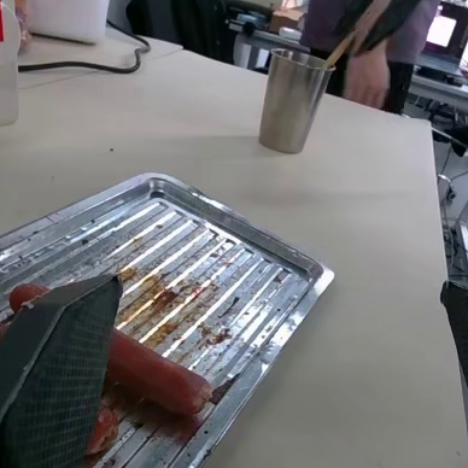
[INFO] the cup at (299,76) long side: 10 centimetres
[INFO] which farther the sausage at (159,380) or the cup at (299,76): the cup
[INFO] the cup at (299,76) real width: 5 centimetres
